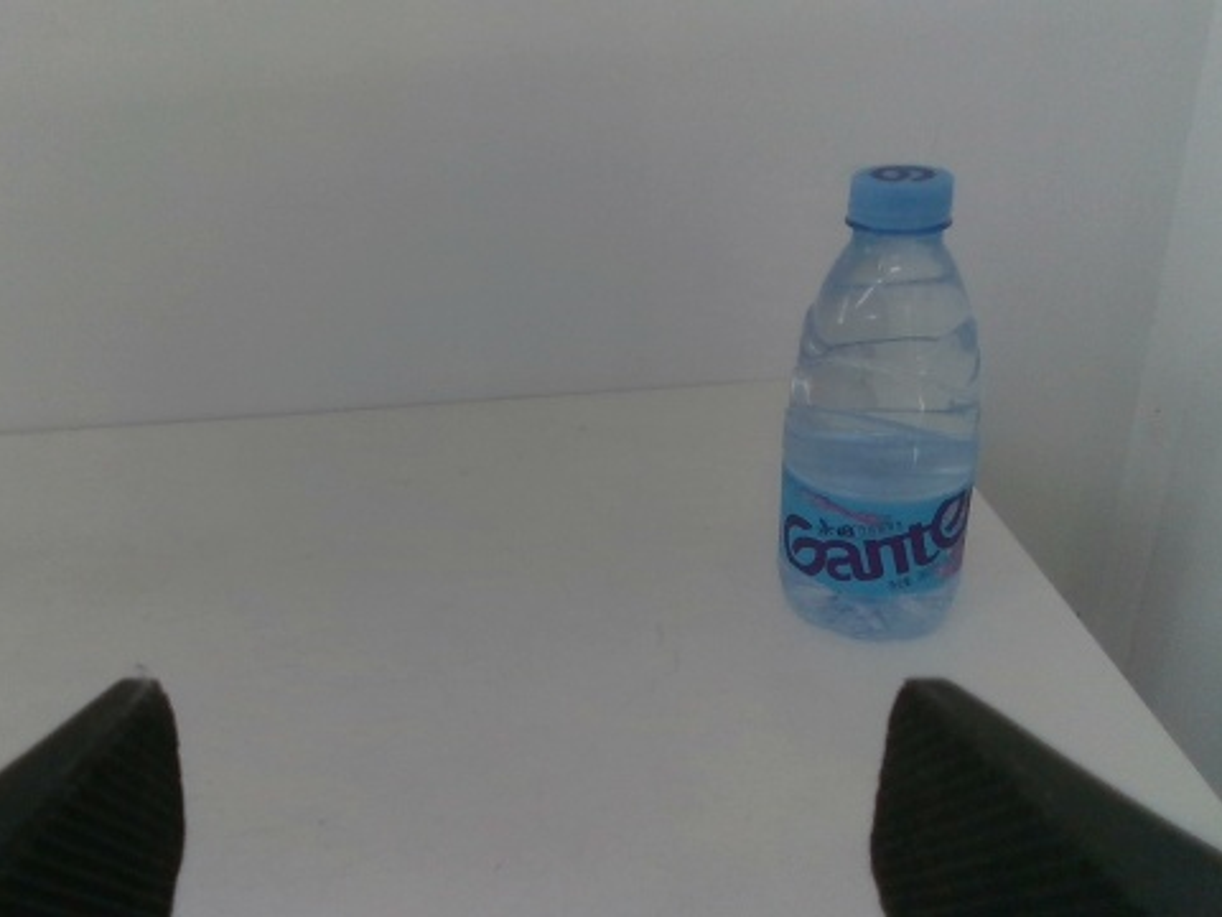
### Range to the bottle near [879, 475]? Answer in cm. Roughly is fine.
Roughly 38 cm

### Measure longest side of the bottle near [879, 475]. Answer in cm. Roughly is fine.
Roughly 16 cm

